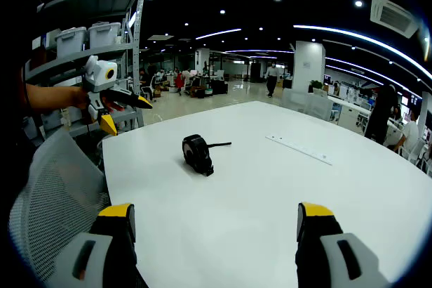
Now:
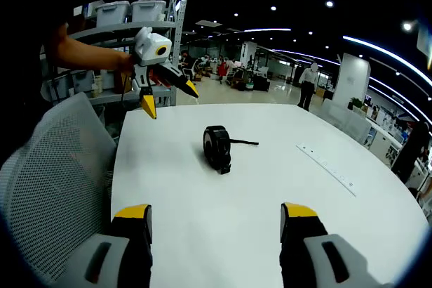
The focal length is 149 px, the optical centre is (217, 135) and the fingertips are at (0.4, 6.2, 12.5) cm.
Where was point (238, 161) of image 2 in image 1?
[218, 162]
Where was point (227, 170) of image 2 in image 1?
[211, 171]
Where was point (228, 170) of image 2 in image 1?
[212, 171]
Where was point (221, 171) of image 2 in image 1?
[207, 174]
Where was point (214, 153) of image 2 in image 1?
[196, 159]
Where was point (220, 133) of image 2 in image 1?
[198, 140]
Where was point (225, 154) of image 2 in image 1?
[206, 158]
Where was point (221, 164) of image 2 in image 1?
[204, 167]
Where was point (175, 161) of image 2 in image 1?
[161, 174]
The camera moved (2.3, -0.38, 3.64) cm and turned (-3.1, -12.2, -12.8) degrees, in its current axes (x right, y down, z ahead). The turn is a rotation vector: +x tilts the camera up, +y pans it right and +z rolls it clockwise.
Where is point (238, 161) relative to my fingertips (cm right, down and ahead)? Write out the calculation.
Same point in image 1: (218, 162)
Lens distortion: small
Without the rotation = (218, 162) rotated by (3.1, 12.2, 12.8) degrees = (245, 157)
Disparity in x = 245 - 238 = 7 px, too small to triangulate
Depth ≈ 38.0 cm
Right of the camera ≈ 5.5 cm
Down from the camera ≈ 6.9 cm
From the fingertips = (right, down, depth) - fingertips = (5.5, 6.9, 38.0) - (0.4, 6.2, 12.5) = (5.1, 0.7, 25.5) cm
Between the fingers? no
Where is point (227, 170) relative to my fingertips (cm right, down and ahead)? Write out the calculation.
Same point in image 1: (211, 171)
Lens distortion: small
Without the rotation = (211, 171) rotated by (3.1, 12.2, 12.8) degrees = (236, 164)
Disparity in x = 236 - 227 = 9 px, too small to triangulate
Depth ≈ 33.4 cm
Right of the camera ≈ 2.3 cm
Down from the camera ≈ 8.1 cm
From the fingertips = (right, down, depth) - fingertips = (2.3, 8.1, 33.4) - (0.4, 6.2, 12.5) = (1.9, 1.9, 20.9) cm
Between the fingers? no
